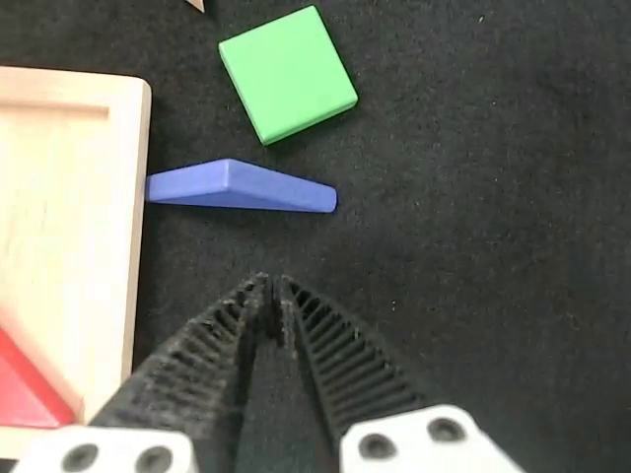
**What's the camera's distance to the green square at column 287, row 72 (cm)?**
15.1cm

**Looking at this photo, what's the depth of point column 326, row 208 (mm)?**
155mm

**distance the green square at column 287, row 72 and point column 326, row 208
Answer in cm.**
4.8cm

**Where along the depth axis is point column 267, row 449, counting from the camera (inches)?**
6.1in

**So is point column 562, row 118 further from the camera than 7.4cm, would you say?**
yes

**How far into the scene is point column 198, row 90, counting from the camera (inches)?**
6.3in

